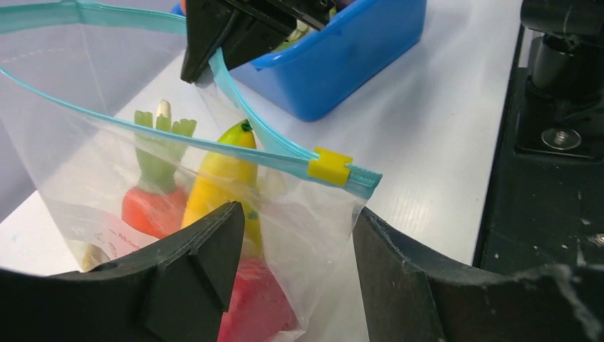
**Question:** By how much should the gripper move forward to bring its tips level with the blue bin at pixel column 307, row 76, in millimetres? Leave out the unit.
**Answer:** 240

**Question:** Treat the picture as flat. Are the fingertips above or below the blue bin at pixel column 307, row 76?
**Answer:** below

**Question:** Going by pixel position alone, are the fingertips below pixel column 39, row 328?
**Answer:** no

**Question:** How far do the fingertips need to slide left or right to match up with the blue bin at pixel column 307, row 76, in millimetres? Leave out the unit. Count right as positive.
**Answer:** 3

